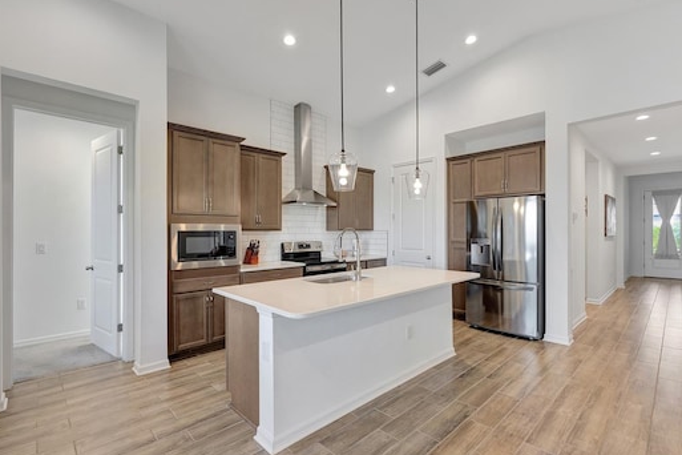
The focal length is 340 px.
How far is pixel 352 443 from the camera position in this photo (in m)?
2.10

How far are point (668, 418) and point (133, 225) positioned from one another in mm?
4590

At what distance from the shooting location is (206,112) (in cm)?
438

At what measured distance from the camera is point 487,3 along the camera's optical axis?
348 centimetres

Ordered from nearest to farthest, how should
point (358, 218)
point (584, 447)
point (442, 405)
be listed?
point (584, 447) < point (442, 405) < point (358, 218)

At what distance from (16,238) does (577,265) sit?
7.04 metres

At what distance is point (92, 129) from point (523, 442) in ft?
17.9

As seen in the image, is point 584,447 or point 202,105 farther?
point 202,105

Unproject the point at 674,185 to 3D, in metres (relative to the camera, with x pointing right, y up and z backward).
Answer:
(8.37, 1.04, -8.34)

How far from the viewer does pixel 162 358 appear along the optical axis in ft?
10.8

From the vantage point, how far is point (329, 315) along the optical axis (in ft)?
7.80

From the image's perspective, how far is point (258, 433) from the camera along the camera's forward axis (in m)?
2.16

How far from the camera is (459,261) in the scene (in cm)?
492

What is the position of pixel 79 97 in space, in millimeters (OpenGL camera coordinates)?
(-2319, 1147, -3154)

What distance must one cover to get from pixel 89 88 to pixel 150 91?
0.47 meters

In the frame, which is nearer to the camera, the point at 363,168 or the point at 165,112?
the point at 165,112

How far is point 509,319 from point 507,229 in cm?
112

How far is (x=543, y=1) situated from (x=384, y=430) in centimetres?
421

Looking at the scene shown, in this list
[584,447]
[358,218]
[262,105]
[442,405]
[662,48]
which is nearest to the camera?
[584,447]

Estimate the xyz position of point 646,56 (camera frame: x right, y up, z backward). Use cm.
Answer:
(300, 167, -330)

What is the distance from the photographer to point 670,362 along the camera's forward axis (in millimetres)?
3230

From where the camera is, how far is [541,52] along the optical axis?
403cm

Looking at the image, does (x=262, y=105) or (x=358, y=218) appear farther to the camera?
(x=358, y=218)
